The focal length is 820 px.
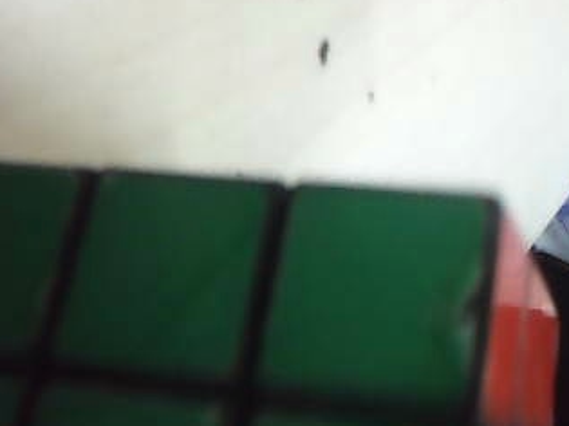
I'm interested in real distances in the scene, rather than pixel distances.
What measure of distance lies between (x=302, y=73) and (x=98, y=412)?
0.241 ft

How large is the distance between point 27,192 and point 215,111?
41 mm

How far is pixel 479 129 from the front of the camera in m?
0.220

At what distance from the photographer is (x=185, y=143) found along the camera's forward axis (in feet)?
0.379

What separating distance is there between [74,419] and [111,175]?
0.022 meters

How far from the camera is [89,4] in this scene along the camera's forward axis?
9.2 cm

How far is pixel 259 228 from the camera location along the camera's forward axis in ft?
0.241

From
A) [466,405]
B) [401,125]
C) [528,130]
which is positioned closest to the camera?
[466,405]

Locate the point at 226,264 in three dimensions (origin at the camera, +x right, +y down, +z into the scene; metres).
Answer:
(-0.005, 0.004, 0.074)

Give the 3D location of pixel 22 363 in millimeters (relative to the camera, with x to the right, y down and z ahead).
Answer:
(-23, 13, 77)

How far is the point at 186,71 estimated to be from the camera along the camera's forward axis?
0.360 ft

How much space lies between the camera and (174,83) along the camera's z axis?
0.109 metres

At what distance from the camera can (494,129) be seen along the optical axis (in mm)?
230

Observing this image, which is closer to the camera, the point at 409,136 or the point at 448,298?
the point at 448,298

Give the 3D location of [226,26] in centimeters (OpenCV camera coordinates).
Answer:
(-0.8, -2.6, 11.3)

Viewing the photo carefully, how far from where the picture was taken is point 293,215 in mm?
73

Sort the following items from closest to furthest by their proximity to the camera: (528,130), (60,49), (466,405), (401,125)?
(466,405), (60,49), (401,125), (528,130)

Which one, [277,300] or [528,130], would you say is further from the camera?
[528,130]

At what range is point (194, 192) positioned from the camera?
7.7 centimetres

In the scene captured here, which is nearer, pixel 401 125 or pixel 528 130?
pixel 401 125

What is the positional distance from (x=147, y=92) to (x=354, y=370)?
0.052 m
